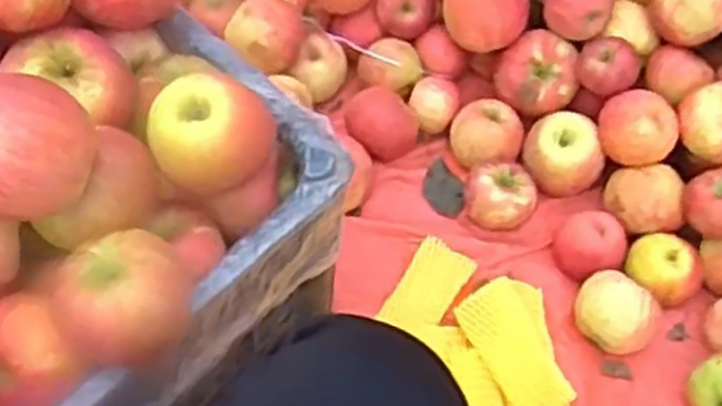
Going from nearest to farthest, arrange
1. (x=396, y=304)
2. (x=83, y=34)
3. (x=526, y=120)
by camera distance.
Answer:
(x=83, y=34) < (x=396, y=304) < (x=526, y=120)

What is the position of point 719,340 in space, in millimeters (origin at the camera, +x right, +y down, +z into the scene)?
(343, 132, 860)

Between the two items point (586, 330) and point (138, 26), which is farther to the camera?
point (586, 330)

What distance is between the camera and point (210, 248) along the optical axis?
568mm

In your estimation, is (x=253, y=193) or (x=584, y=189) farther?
(x=584, y=189)

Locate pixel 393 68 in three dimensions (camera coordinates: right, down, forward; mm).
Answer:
(35, -145, 954)

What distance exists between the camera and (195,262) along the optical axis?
55.7 centimetres

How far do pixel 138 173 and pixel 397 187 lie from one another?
452mm

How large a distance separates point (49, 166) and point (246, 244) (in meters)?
0.142

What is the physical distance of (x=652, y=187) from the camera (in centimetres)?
90.3

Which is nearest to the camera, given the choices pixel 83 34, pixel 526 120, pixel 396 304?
pixel 83 34

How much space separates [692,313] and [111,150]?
0.629 metres

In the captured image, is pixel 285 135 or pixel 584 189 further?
pixel 584 189

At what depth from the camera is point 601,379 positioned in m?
0.848

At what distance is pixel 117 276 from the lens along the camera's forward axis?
480mm

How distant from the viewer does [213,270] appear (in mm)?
551

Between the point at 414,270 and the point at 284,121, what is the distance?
305 mm

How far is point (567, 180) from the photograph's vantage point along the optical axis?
36.51 inches

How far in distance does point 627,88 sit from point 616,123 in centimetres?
4.3

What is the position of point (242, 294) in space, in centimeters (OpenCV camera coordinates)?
(-7.9, 6.2, 59.8)

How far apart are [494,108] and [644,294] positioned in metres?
0.251

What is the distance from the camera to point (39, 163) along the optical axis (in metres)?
0.463

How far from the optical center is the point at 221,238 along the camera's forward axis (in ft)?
1.922
